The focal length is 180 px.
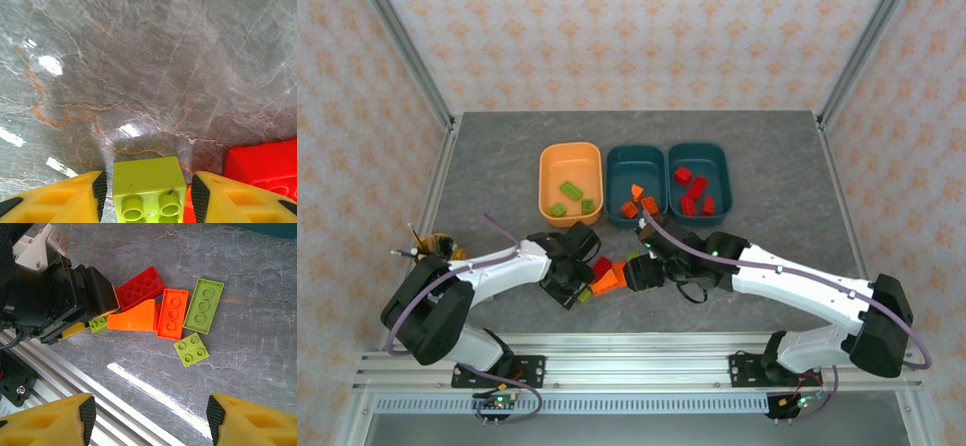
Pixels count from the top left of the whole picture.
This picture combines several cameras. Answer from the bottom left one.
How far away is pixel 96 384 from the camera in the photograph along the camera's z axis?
0.277 m

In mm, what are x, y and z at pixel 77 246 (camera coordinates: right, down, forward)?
(-123, -146, 301)

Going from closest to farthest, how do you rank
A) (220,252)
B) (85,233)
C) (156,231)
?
(220,252)
(156,231)
(85,233)

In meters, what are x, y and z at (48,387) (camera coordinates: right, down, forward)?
(-0.175, 0.094, 0.308)

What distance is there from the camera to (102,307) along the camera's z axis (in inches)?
7.65

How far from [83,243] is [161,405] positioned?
28.0 cm

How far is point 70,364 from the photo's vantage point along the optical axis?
295 millimetres

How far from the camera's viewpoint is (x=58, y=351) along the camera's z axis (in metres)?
0.303

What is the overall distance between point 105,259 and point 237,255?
0.188 metres

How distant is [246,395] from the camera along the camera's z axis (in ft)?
0.694

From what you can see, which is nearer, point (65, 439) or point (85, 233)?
point (65, 439)

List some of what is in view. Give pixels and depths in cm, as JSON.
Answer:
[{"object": "lime plate", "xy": [203, 306], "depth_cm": 22.3}, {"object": "small lime square", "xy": [191, 349], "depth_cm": 21.6}, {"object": "red brick", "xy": [139, 288], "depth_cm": 24.2}, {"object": "orange wedge", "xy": [134, 318], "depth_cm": 22.8}, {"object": "orange brick", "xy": [173, 313], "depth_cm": 23.4}]

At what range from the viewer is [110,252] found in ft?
0.917

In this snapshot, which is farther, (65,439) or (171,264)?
(171,264)

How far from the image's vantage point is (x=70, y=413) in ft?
0.223

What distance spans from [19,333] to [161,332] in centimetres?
15.9

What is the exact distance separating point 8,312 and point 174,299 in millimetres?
172

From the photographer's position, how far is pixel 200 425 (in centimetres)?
22.6
